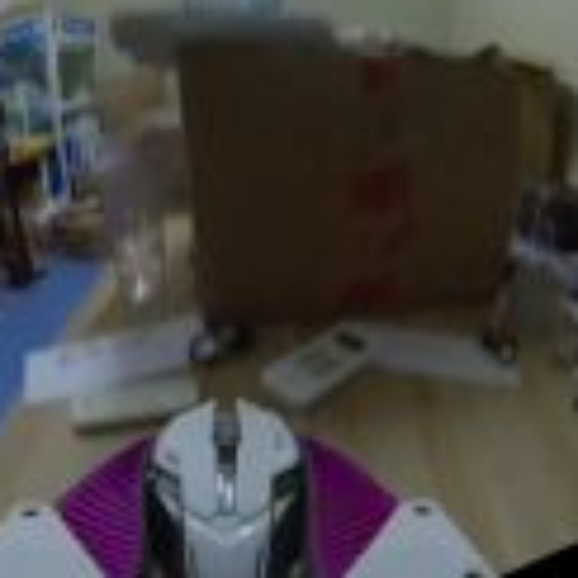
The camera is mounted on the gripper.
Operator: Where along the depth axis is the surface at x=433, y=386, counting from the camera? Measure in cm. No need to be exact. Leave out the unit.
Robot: 39
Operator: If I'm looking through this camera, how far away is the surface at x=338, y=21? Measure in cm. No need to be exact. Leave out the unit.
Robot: 304
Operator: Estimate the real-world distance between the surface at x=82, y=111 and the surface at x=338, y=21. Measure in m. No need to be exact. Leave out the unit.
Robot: 2.33
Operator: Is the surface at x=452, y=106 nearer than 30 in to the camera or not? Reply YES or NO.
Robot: YES
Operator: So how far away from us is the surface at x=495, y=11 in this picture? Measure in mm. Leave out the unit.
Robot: 2179
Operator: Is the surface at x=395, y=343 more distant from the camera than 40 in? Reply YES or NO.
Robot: NO
